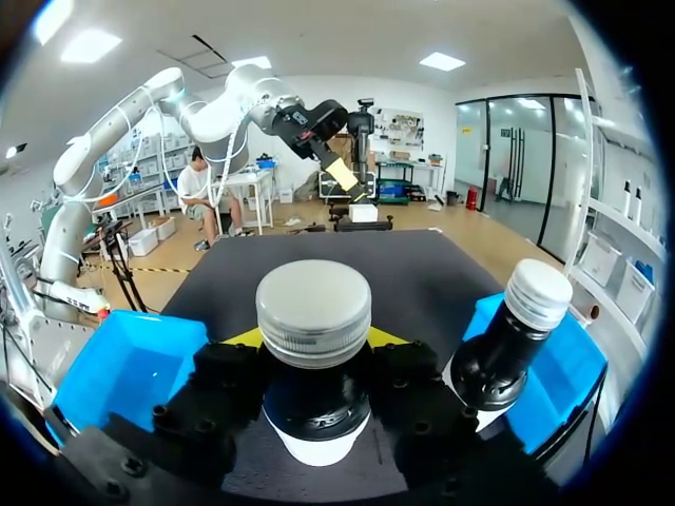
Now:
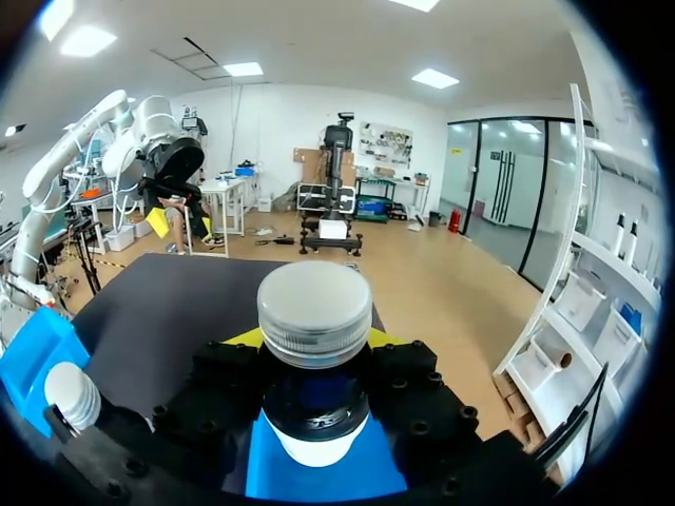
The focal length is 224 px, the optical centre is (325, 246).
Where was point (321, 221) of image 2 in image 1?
[351, 206]
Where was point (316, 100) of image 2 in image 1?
[327, 90]
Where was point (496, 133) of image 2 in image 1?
[503, 111]
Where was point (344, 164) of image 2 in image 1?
[367, 150]
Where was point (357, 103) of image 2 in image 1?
[367, 90]
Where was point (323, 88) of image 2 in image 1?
[331, 77]
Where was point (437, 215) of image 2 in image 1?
[454, 194]
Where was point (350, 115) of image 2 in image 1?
[370, 101]
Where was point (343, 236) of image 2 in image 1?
[374, 219]
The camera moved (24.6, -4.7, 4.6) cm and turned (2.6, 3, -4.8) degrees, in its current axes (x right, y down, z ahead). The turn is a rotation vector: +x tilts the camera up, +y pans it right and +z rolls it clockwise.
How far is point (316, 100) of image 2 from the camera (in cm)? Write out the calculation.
Same point in image 1: (327, 90)
Lens distortion: too large to triangulate
Estimated depth ~ 358.2 cm
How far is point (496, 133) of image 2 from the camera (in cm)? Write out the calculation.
Same point in image 1: (503, 111)
Lens distortion: too large to triangulate
Estimated depth ~ 254.0 cm
